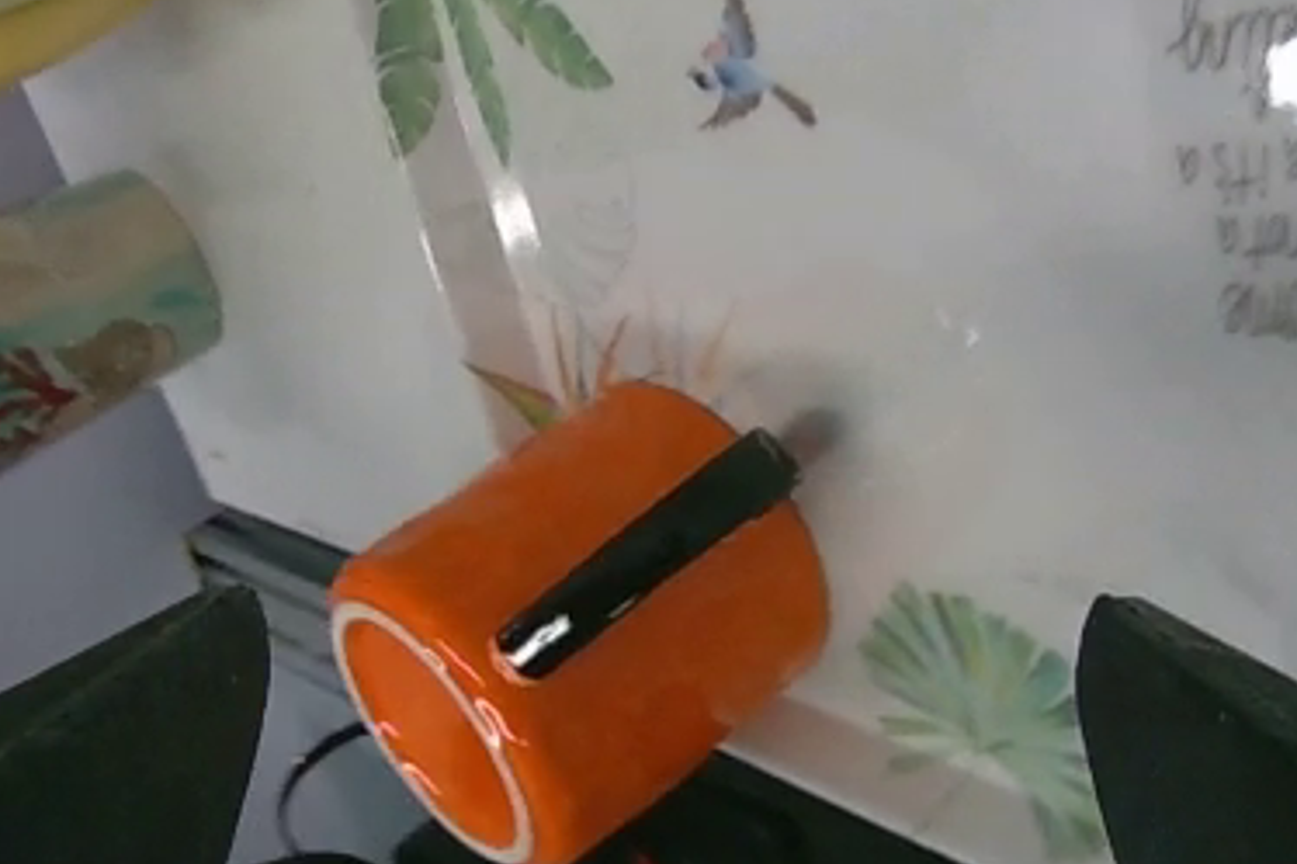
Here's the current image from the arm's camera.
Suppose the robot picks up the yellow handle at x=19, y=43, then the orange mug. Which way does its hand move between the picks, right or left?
Right
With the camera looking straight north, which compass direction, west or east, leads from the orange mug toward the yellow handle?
West
